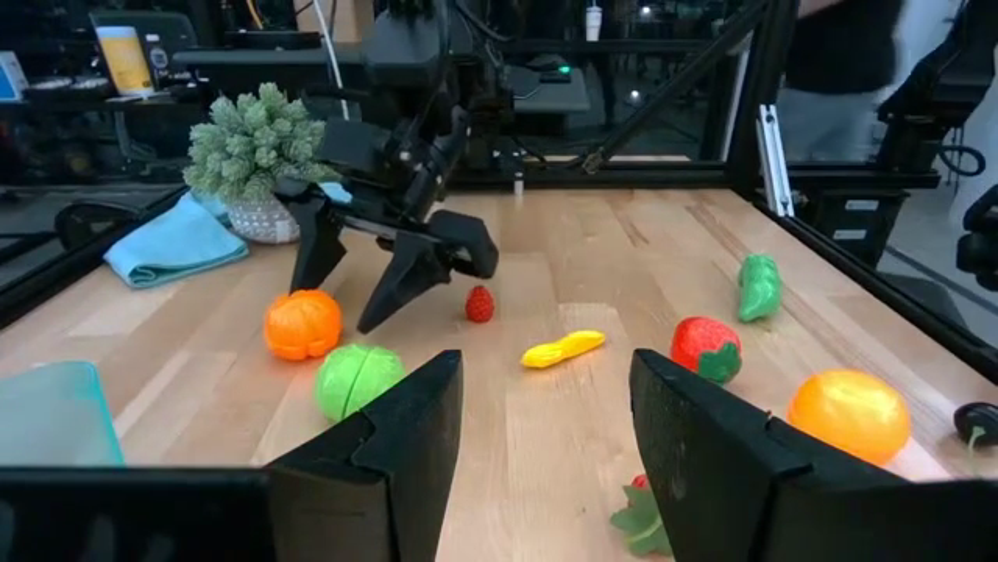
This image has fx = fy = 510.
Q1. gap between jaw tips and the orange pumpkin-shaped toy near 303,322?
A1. Roughly 0.279 m

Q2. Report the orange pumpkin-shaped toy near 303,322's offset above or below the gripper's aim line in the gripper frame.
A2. Down by 0.086 m

